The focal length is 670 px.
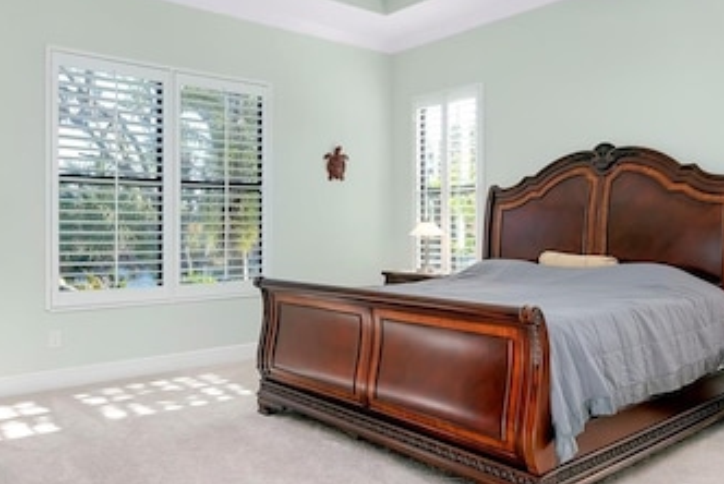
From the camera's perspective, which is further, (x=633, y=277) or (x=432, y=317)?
(x=633, y=277)

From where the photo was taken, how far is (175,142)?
5.22 metres

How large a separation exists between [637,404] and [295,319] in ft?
6.13

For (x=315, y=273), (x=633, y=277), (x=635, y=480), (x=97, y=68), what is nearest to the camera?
(x=635, y=480)

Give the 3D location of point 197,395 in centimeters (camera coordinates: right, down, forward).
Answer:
(-108, 101, 447)

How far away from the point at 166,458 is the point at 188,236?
2387 millimetres

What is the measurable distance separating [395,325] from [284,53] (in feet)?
11.5

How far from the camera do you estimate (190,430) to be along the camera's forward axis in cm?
372

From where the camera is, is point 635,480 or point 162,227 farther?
point 162,227

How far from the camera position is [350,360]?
135 inches

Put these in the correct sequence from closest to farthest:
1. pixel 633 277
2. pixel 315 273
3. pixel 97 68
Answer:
pixel 633 277 < pixel 97 68 < pixel 315 273

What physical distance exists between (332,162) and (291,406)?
2.88 metres

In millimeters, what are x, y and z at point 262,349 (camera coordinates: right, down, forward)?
(-596, 650, 4085)

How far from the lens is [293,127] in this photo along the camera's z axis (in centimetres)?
598

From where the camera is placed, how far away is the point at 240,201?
5.66m

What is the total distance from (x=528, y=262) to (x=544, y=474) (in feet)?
8.06

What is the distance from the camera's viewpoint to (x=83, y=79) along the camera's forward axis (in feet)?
15.9

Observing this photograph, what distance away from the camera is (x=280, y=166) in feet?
19.3

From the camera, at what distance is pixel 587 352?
107 inches

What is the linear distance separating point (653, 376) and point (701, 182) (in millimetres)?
1767

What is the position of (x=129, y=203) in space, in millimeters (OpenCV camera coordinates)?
(-1718, -284, 5021)

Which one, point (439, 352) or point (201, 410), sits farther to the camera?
point (201, 410)

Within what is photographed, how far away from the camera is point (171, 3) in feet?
17.2
